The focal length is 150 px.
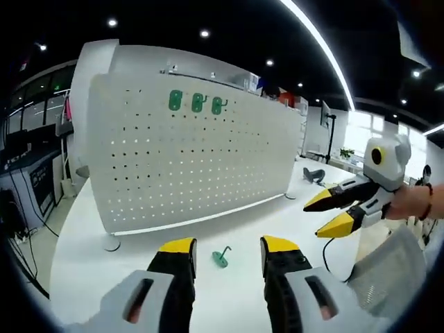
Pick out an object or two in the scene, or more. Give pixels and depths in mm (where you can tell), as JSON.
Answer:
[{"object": "white perforated mounting plate", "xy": [187, 159], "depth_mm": 332}, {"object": "white table", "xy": [104, 278]}, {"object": "small green hook assembly", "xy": [222, 258], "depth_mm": 275}]

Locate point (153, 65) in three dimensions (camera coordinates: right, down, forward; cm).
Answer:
(-132.1, -189.1, 191.6)

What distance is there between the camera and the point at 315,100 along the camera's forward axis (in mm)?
4212

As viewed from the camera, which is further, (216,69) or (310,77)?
(310,77)

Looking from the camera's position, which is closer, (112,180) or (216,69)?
(112,180)

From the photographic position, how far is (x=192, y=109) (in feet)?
0.985

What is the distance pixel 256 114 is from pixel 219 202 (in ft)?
0.936

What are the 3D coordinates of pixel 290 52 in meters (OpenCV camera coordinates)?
(1.422, -2.560, 2.187)

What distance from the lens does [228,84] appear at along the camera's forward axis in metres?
2.368

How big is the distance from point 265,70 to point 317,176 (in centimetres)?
360.1

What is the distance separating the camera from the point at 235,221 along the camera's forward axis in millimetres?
427

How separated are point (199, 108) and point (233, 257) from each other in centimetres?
34.5

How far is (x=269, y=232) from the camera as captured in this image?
0.385 metres

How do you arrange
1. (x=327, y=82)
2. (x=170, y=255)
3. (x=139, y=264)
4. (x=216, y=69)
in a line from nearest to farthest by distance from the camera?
(x=170, y=255) < (x=139, y=264) < (x=216, y=69) < (x=327, y=82)

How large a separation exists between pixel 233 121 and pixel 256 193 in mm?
274

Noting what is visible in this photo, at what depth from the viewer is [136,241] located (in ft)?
0.911

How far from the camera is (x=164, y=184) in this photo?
1.039ft

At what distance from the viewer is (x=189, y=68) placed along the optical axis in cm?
233.8
